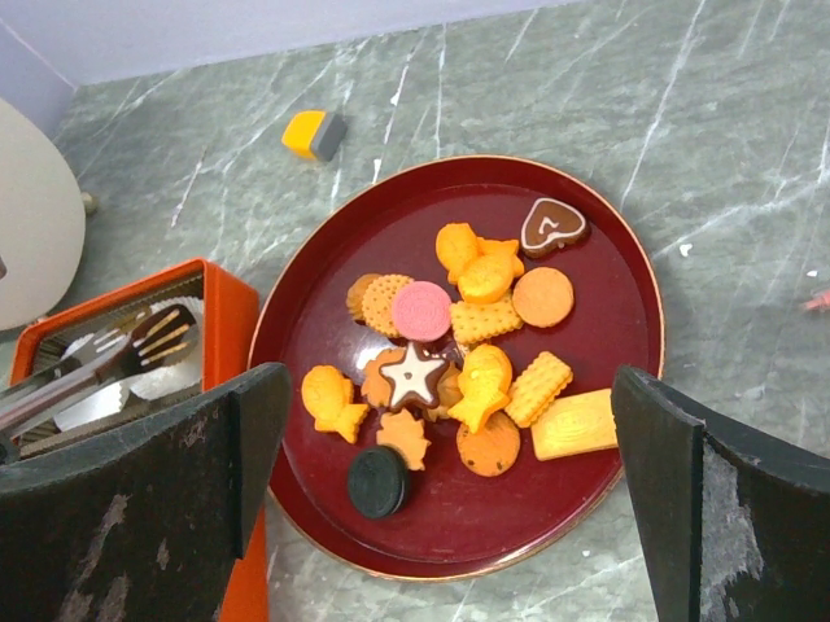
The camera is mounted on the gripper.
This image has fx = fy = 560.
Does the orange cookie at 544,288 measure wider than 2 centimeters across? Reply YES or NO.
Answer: YES
